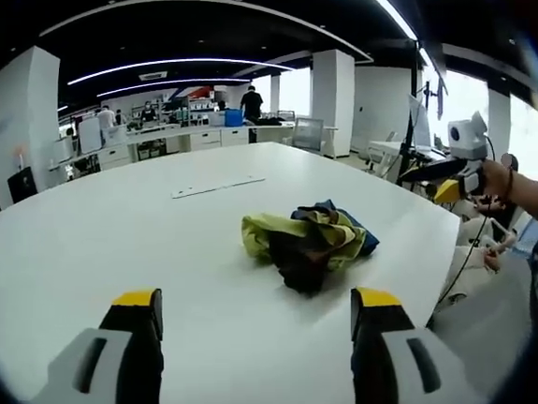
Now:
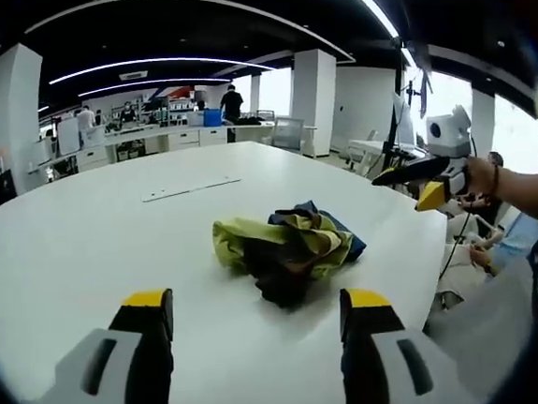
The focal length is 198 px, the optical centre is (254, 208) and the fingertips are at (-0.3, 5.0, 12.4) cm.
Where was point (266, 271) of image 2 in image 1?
[287, 261]
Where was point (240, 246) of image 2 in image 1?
[266, 238]
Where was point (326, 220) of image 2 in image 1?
[342, 217]
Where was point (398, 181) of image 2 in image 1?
[419, 178]
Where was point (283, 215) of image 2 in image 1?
[305, 211]
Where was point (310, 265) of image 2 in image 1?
[327, 255]
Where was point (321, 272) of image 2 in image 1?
[337, 263]
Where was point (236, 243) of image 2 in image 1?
[262, 235]
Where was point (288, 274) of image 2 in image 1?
[307, 263]
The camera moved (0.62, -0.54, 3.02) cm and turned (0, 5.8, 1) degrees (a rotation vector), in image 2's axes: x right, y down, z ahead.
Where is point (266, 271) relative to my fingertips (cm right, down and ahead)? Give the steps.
In image 1: (287, 261)
Lens distortion: small
With the camera's turn undone = (287, 261) rotated by (0, -5.8, -1) degrees = (268, 260)
Disparity in y = 260 − 271 = -11 px
Pixels from centre = 260 − 208 = 52 px
Depth = (focal length × move down − pixels from centre × move ahead) ÷ disparity = (198 × (-0.54) − 52 × 3.02) ÷ (-11) = (-106.92 − 157.04) ÷ (-11) = -263.96 ÷ (-11) = 24.0 cm
Right of the camera ≈ 1.5 cm
Down from the camera ≈ 7.9 cm
Offset = (right, down, depth) − fingertips = (1.5, 7.9, 24.0) − (-0.3, 5.0, 12.4) = (1.8, 2.9, 11.6) cm
Between the fingers? no
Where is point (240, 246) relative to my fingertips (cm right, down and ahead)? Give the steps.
In image 1: (266, 238)
Lens distortion: small
With the camera's turn undone = (266, 238) rotated by (0, -5.8, -1) degrees = (246, 238)
Disparity in y = 238 − 246 = -8 px, too small to triangulate
Estimated depth ≈ 26.2 cm
Right of the camera = (x − centre x) × depth ÷ focal length = (240 − 254) × 26.2 ÷ 198 = -1.9 cm
Down from the camera = (y − centre y) × depth ÷ focal length = (246 − 208) × 26.2 ÷ 198 = 5.0 cm
Offset = (right, down, depth) − fingertips = (-1.9, 5.0, 26.2) − (-0.3, 5.0, 12.4) = (-1.6, 0.0, 13.8) cm
Between the fingers? no
